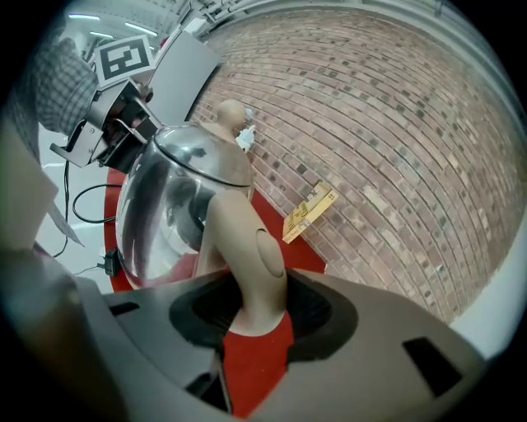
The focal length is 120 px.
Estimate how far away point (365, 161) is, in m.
0.390
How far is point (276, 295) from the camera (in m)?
0.087
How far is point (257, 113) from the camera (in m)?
0.630
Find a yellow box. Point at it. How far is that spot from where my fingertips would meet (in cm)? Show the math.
Where the fingertips would meet: pixel (254, 268), depth: about 10.7 cm
Yellow box: pixel (319, 199), depth: about 38.5 cm
Ahead = object depth - fingertip depth = 38.5 - 10.7 = 27.8 cm
Right of the fingertips: about 19.4 cm
Down from the fingertips: about -8.6 cm
Distance = sqrt(ahead^2 + right^2 + down^2) = sqrt(27.8^2 + 19.4^2 + (-8.6)^2) = 35.0 cm
